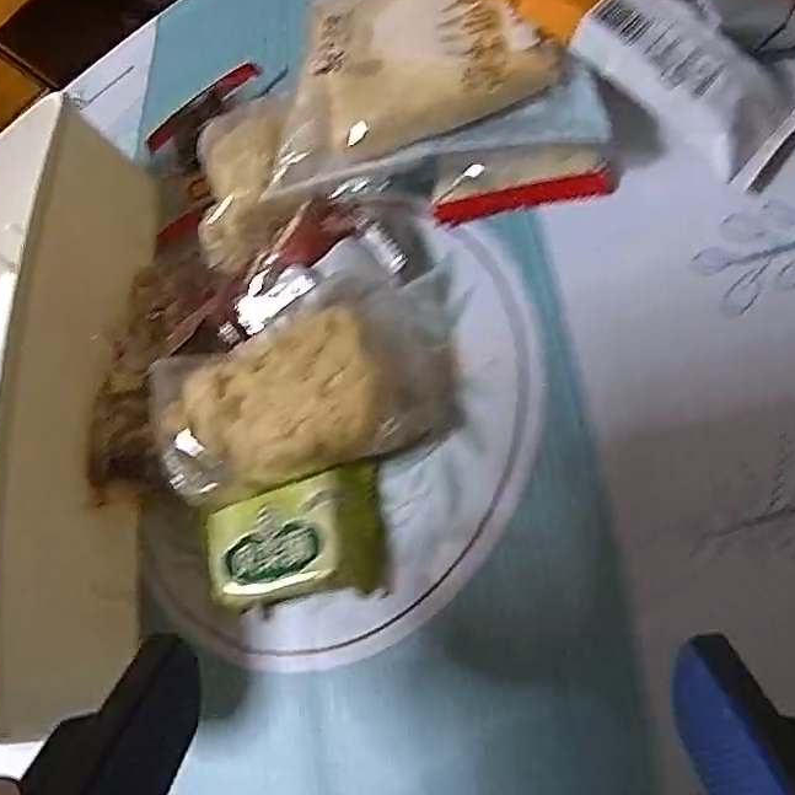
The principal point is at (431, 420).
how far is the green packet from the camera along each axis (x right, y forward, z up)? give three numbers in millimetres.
[-43, 259, -33]
